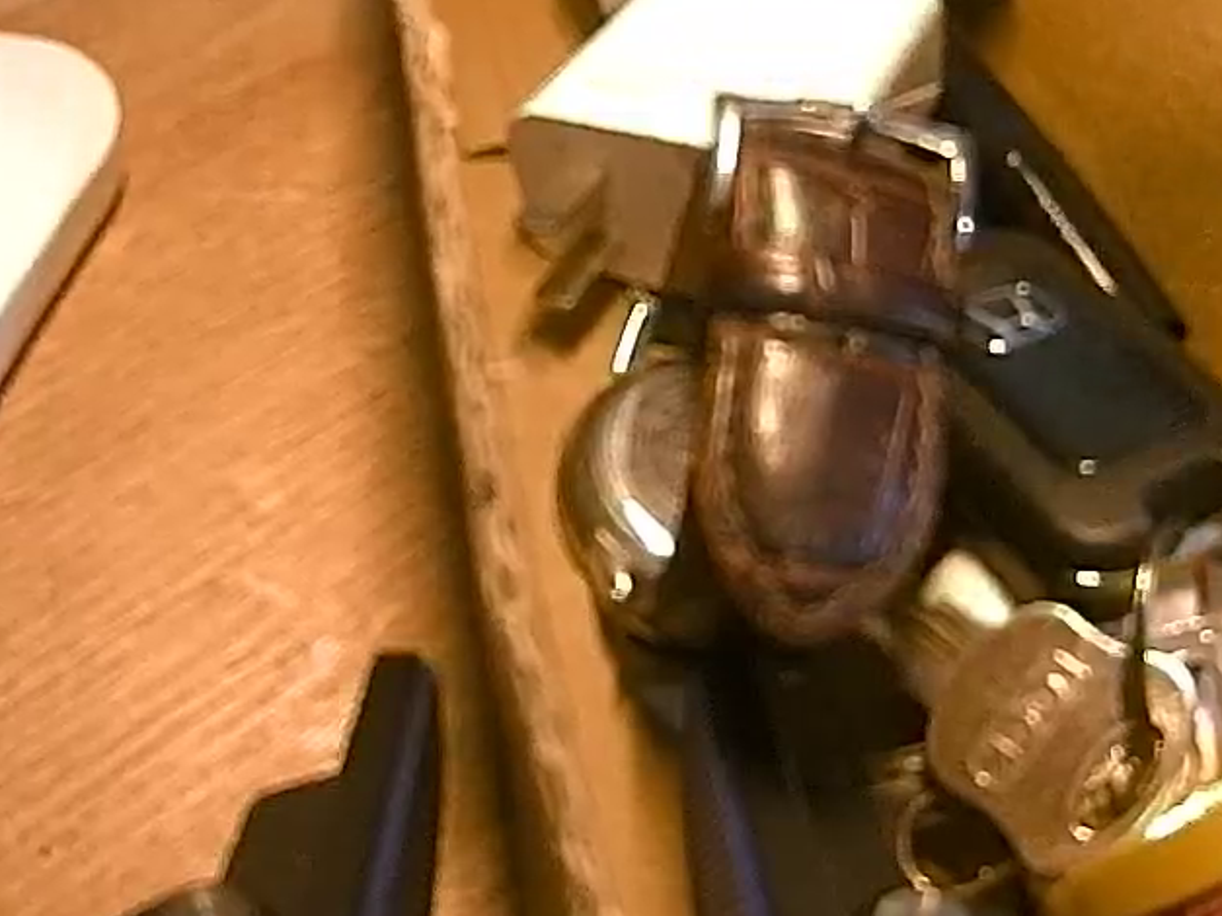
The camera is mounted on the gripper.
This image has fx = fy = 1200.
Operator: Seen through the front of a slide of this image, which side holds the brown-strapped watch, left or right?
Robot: right
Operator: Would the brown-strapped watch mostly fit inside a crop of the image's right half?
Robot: yes
